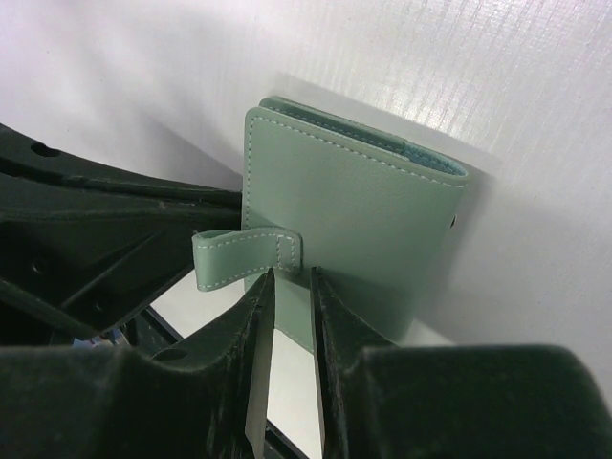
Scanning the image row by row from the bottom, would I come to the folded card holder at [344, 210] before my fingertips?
no
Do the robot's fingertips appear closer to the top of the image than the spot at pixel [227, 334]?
yes
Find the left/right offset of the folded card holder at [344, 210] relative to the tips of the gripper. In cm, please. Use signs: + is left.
-1.8
